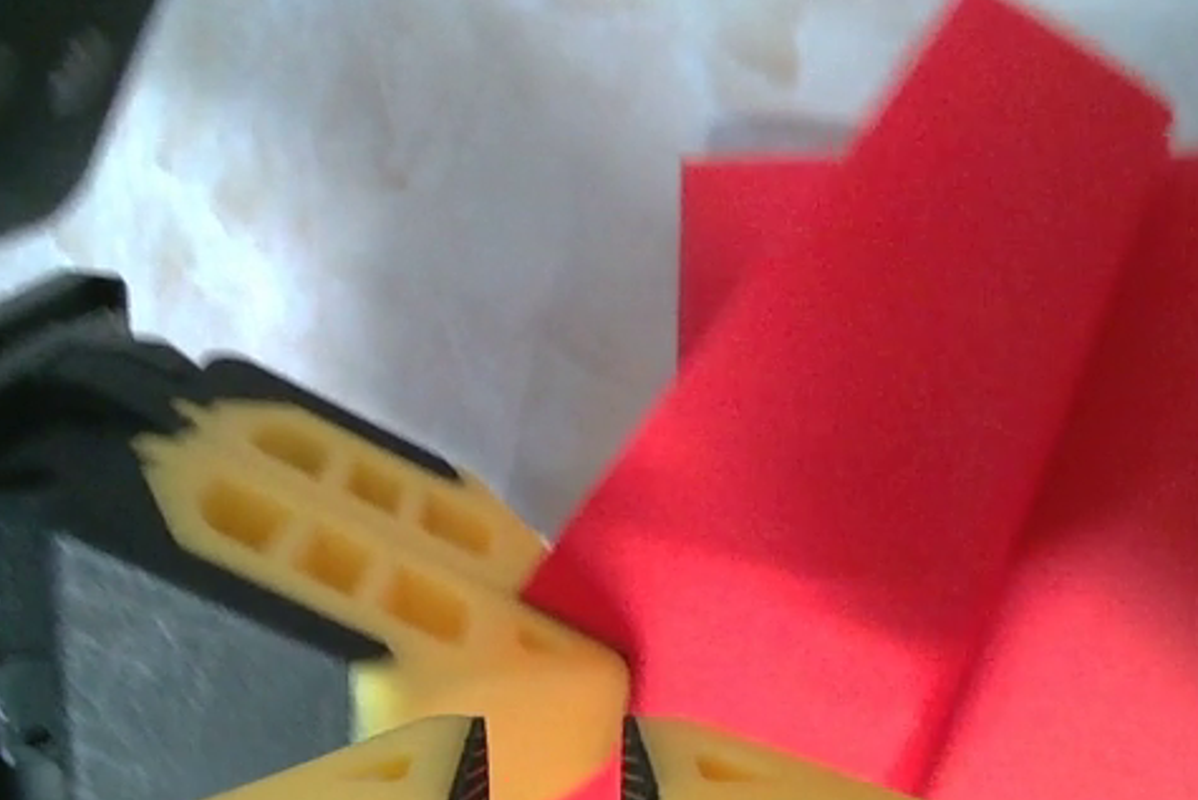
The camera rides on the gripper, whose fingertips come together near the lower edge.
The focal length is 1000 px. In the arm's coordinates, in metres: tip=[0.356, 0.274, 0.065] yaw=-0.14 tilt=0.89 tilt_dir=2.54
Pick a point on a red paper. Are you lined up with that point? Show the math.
Red paper: pixel (788, 553)
Where the gripper would land if lowered straight down: (781, 667)
Error right in the image ≈ 0.003 m
Error up in the image ≈ 0.016 m
Image right, in the arm's axes = (cos(yaw), sin(yaw)) = (cos(-0.14), sin(-0.14)) = (0.990, -0.140)
Image up, in the arm's axes = (-sin(yaw), cos(yaw)) = (0.140, 0.990)
Move = error right * image right + error up * image up = 0.003 * (0.990, -0.140) + 0.016 * (0.140, 0.990) = (0.005, 0.015) m
New position = tip + move = (0.356, 0.274) + (0.005, 0.015) = (0.361, 0.289) m
Distance to move = sqrt(0.005^2 + 0.015^2) = 0.016 m
Lined up (within 0.02 m)? 0.016 < 0.02, so yes
